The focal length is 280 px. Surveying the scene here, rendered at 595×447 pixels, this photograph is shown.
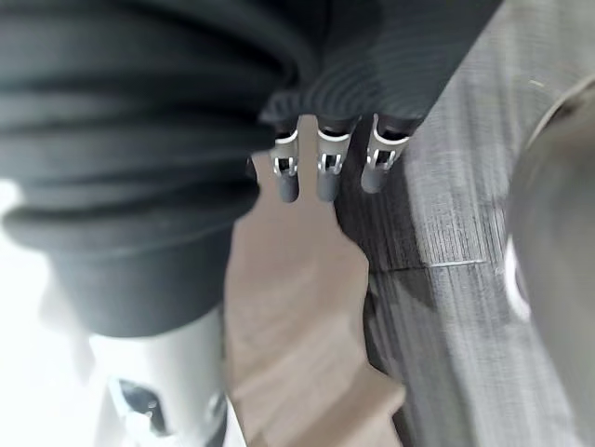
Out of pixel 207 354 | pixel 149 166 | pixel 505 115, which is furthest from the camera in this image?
pixel 505 115

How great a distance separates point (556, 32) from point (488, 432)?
71.6 cm

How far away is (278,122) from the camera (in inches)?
3.52

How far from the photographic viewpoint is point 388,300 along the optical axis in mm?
611

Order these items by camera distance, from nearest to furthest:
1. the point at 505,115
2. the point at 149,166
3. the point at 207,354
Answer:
the point at 149,166 < the point at 207,354 < the point at 505,115

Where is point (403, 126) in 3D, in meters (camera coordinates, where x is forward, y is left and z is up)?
(0.105, -0.043, 0.041)

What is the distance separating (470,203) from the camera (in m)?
0.511

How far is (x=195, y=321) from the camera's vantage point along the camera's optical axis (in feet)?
0.234

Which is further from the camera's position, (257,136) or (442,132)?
(442,132)

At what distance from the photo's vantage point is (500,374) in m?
0.524

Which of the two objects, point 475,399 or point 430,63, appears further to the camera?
point 475,399

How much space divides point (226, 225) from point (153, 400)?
0.160 ft

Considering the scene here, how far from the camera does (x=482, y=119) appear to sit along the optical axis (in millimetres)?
487

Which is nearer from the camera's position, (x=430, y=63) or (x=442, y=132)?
(x=430, y=63)

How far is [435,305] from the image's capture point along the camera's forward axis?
566mm

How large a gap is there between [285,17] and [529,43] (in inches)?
24.21

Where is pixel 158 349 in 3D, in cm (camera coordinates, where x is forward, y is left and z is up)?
(6.9, 3.2, -2.8)

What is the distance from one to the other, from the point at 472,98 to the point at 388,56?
55.8 centimetres

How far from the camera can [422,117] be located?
0.094 m

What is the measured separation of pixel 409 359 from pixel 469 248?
27.1 centimetres

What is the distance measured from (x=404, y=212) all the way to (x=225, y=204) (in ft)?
1.865

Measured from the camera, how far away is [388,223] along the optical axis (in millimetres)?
591

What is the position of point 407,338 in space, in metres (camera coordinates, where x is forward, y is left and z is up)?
(0.603, -0.253, -0.223)
